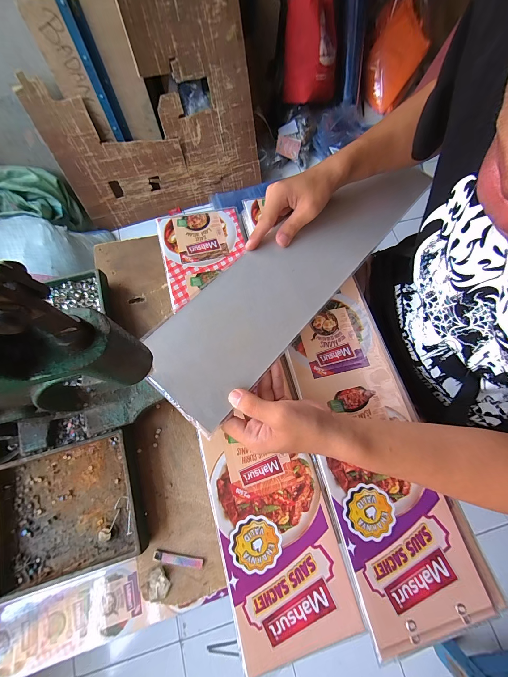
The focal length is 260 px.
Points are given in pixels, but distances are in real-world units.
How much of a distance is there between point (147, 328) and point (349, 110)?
187.1 centimetres

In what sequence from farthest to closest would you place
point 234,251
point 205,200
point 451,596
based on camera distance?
point 205,200 > point 234,251 > point 451,596

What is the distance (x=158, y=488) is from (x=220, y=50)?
1.459 m

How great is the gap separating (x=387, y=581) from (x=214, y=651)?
969 millimetres

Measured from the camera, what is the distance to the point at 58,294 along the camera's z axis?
1.213ft

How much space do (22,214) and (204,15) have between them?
3.237 feet

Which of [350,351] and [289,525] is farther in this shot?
[350,351]

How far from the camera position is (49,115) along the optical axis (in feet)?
3.094

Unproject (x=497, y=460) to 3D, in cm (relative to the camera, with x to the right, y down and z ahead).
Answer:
(23.6, 11.9, 25.6)

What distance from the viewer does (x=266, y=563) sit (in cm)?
29.1

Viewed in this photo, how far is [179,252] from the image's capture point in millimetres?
412

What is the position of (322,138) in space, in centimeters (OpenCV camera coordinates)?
(36.7, -107.8, 142.2)

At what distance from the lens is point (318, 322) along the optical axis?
37.1cm

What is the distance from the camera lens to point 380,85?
1600 millimetres

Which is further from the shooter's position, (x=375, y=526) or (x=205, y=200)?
(x=205, y=200)

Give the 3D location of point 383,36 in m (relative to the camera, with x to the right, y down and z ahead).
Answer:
(0.761, -1.776, 1.552)

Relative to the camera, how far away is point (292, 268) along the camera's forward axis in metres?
0.359

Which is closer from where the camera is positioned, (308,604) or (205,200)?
(308,604)

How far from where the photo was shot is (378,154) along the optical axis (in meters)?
0.377

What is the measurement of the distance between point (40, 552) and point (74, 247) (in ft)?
3.276

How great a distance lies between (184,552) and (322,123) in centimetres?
186.8

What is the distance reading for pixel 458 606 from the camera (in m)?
0.269

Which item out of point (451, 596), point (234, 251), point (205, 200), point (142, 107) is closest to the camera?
point (451, 596)
